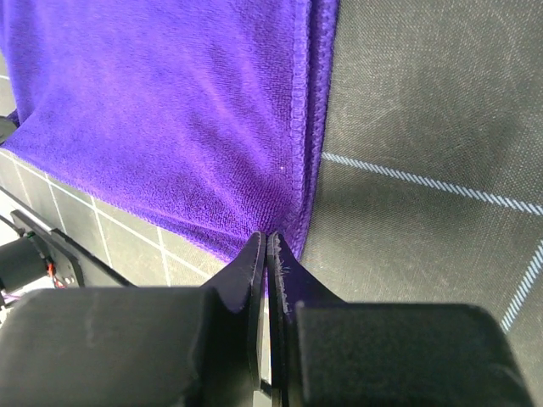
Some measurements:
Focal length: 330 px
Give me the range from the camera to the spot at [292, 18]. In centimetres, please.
12.1 centimetres
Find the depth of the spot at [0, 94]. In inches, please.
13.8 inches
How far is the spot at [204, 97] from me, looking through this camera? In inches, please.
6.3 inches
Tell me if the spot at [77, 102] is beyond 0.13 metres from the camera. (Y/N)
Y
